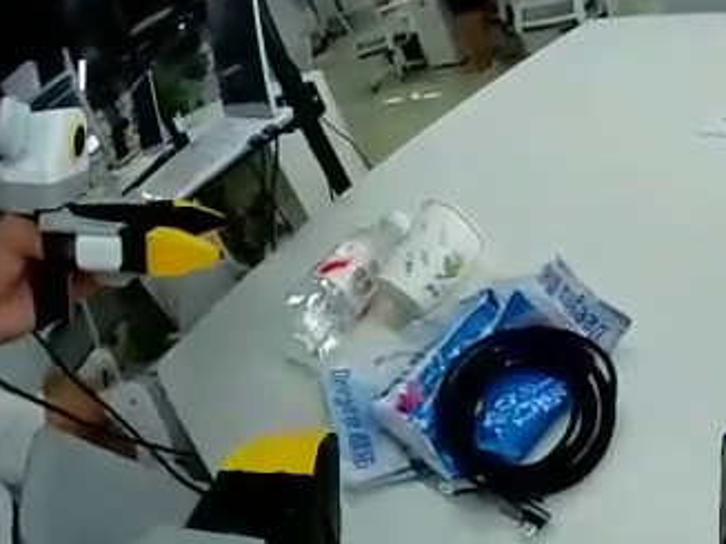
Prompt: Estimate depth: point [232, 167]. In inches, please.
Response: Looks like 23.1 inches.

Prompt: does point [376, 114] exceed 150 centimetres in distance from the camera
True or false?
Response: true

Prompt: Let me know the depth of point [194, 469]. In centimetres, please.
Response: The depth is 39.2 centimetres.

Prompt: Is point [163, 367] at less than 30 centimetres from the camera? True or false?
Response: false

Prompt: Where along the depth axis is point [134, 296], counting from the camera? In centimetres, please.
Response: It's 210.6 centimetres away.

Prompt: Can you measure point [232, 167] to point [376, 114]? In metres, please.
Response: approx 3.445 metres

